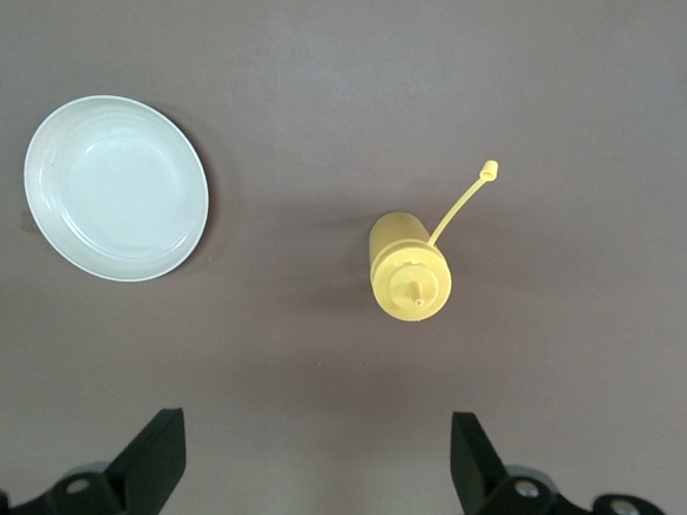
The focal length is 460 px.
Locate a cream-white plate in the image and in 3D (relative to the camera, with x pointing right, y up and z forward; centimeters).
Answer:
[115, 188], at (-25.2, 7.7, 50.5)

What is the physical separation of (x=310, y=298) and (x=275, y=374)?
11.1 centimetres

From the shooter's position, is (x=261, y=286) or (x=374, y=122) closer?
(x=374, y=122)

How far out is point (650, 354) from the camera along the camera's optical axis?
0.536 meters

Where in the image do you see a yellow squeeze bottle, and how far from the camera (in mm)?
(409, 266), 350 mm

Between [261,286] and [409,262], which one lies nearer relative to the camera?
[409,262]

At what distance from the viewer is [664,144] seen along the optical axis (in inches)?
18.62

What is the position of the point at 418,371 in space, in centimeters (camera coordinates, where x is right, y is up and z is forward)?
(9.2, -13.9, 55.4)

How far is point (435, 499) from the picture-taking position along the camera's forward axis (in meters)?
0.603

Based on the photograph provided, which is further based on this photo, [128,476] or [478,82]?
[478,82]

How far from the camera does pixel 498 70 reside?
1.515 ft

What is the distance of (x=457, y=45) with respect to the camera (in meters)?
0.457

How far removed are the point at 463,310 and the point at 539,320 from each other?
0.301ft

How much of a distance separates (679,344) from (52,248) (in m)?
0.751

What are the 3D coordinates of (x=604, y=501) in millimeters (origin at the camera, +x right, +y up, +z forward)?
(58, -55, 99)

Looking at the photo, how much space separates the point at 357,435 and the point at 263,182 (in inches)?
13.35

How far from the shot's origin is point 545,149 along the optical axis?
18.88 inches

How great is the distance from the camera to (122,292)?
1.784 ft

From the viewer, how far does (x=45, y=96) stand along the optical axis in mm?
489
